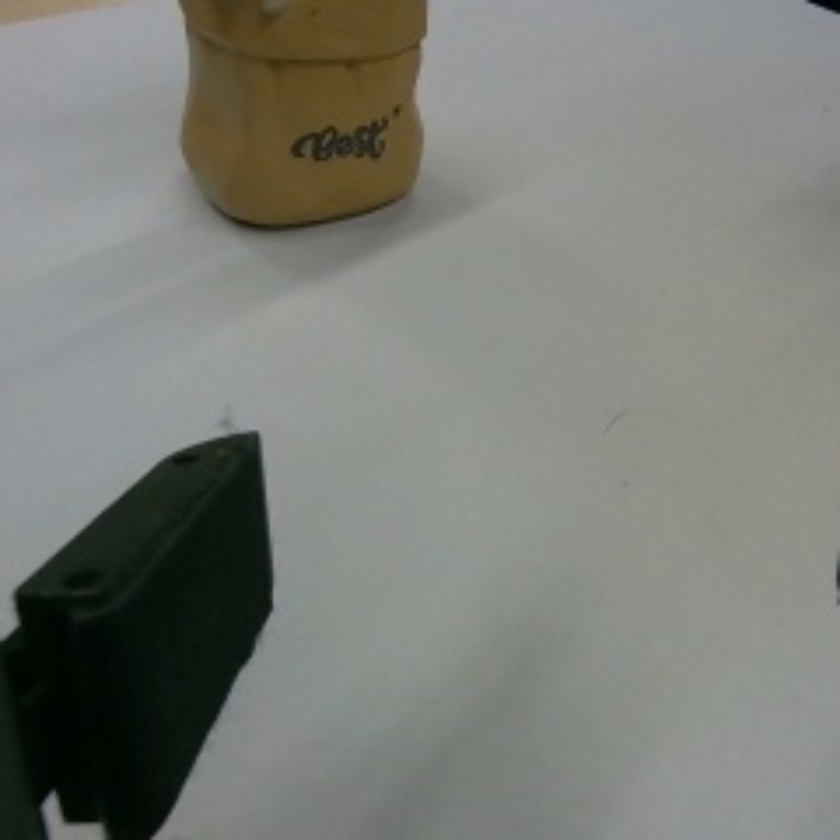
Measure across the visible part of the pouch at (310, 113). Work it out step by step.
Physical size ≈ 7.7 cm
Edges: (183, 113), (418, 113)
Size in pixels = 418 − 183 = 235 px
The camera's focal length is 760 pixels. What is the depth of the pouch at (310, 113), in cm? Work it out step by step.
Distance from the camera = focal length × physical size / size in pixels = 760 × 7.7 / 235 = 24.9 cm
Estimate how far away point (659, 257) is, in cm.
28.6
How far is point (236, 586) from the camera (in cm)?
8.8
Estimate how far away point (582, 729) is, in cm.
15.9
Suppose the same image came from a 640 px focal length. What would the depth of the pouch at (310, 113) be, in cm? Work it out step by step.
Distance from the camera = focal length × physical size / size in pixels = 640 × 7.7 / 235 = 21.0 cm
